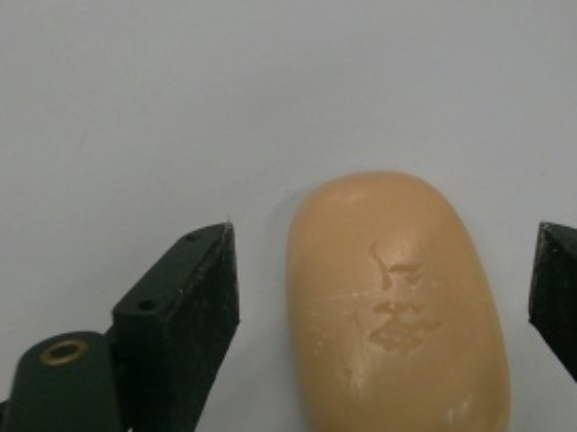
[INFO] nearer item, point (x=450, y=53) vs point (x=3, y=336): Point (x=3, y=336)
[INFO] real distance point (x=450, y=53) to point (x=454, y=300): 0.122 m
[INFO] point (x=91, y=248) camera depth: 0.160 m
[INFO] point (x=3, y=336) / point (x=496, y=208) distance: 0.166 m
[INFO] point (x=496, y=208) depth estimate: 0.155 m
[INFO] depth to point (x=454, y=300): 0.115 m
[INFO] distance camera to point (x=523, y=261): 0.145 m
